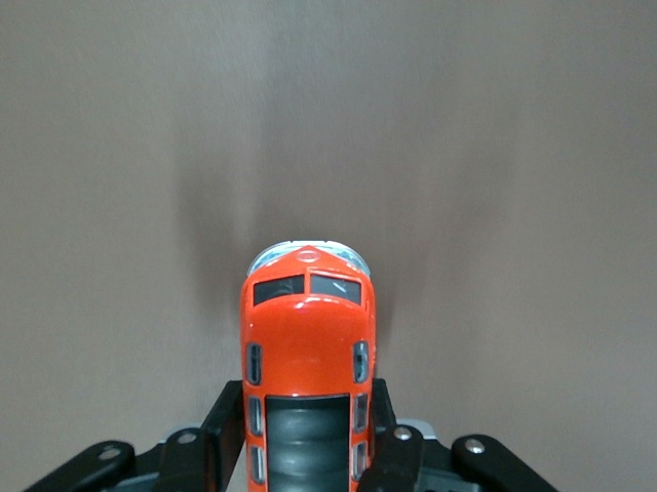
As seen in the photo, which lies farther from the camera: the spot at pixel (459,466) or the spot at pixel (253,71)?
The spot at pixel (253,71).
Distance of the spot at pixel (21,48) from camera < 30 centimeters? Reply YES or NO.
YES.
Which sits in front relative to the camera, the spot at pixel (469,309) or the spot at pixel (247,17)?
The spot at pixel (247,17).
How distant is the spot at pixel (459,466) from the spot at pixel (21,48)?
20.8 centimeters.
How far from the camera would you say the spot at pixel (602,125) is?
16.8 centimeters.
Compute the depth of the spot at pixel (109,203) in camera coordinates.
16.2 centimeters.
